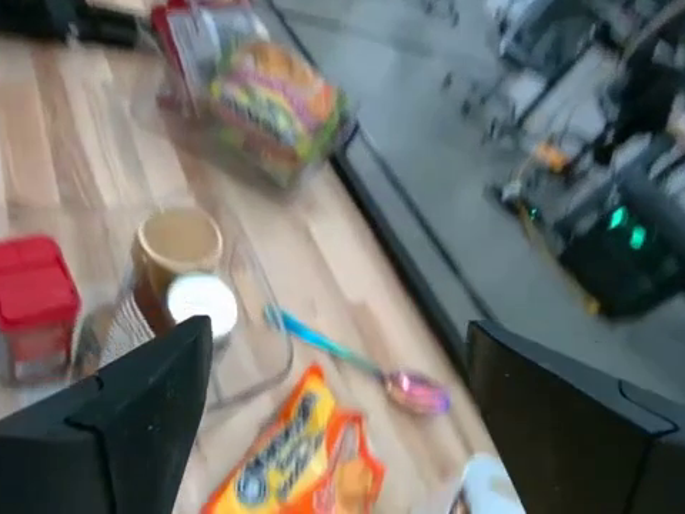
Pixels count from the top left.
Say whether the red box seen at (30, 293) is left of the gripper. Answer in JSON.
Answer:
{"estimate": true}
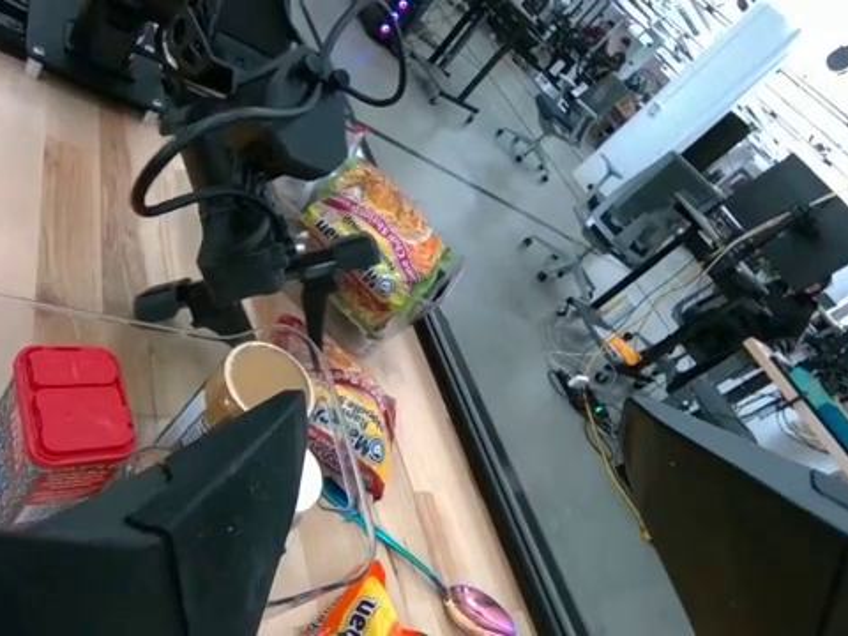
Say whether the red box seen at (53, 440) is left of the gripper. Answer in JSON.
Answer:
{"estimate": true}
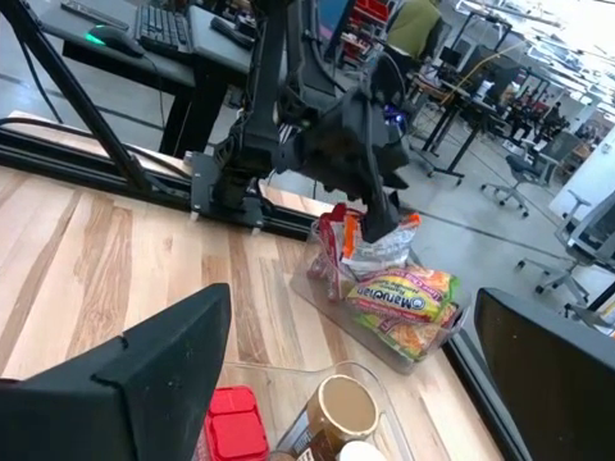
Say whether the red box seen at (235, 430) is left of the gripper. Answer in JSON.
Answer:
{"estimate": true}
